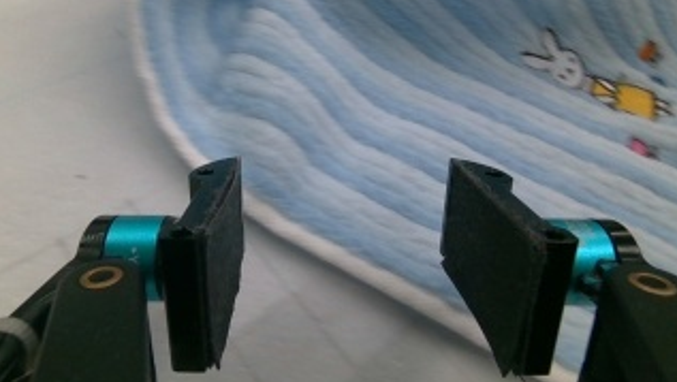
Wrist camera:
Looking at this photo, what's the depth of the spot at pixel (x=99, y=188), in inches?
Approx. 5 inches
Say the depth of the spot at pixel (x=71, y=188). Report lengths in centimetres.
Approx. 12 centimetres
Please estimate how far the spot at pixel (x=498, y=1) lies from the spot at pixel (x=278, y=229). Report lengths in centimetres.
Approx. 12 centimetres
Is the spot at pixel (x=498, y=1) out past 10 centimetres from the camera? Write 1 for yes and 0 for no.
1
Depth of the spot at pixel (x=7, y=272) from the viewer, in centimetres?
Approx. 11 centimetres
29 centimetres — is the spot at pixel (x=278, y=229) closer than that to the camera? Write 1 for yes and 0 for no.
1
